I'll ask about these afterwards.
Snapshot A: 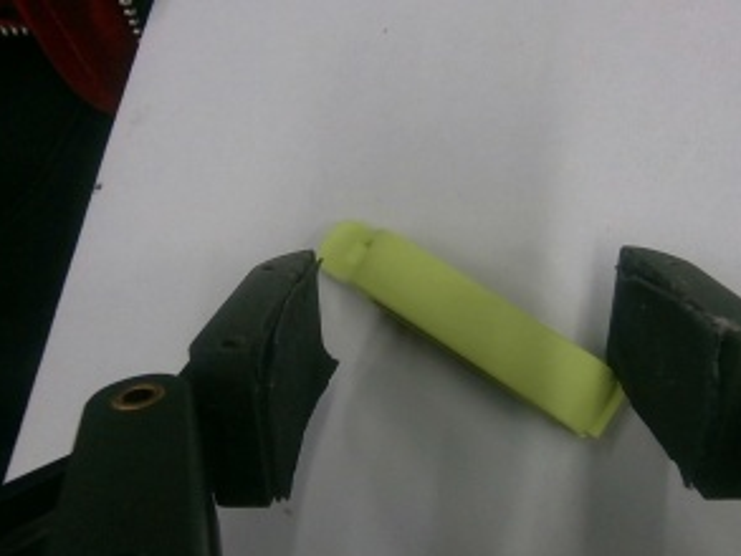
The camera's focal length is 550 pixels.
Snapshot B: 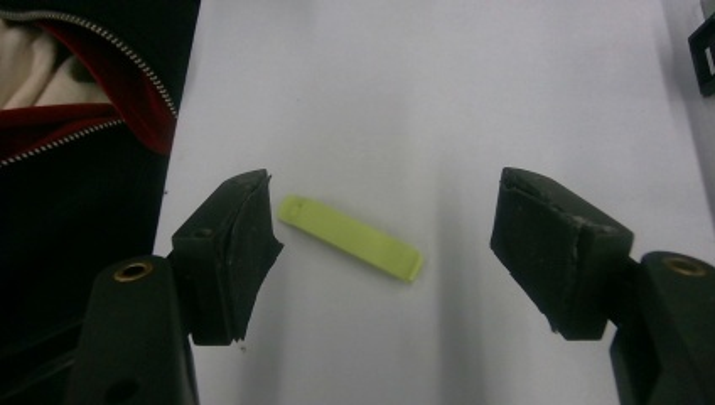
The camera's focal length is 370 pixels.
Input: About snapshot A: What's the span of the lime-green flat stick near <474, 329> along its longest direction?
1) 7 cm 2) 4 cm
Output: 1
